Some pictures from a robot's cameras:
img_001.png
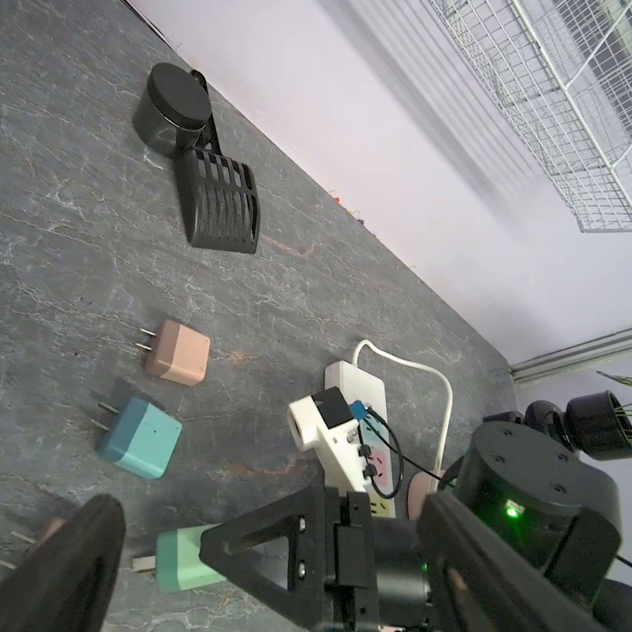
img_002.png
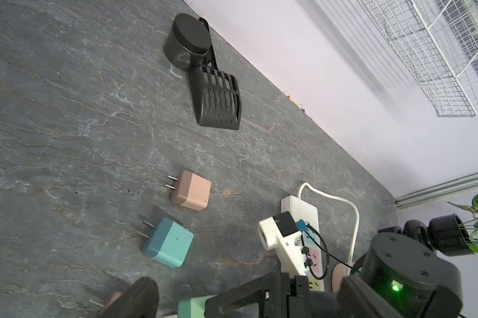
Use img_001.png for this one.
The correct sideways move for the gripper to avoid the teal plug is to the right.
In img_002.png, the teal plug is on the left.
